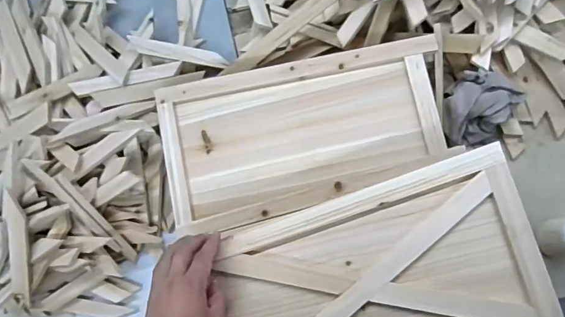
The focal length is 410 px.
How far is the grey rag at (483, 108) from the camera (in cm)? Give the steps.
Opposite edges: (444, 100), (522, 100)
True size ≈ 12.7 cm
Apparent size = 522 - 444 = 78 px
Distance from the camera = focal length × true size / apparent size = 410 × 12.7 / 78 = 66.8 cm
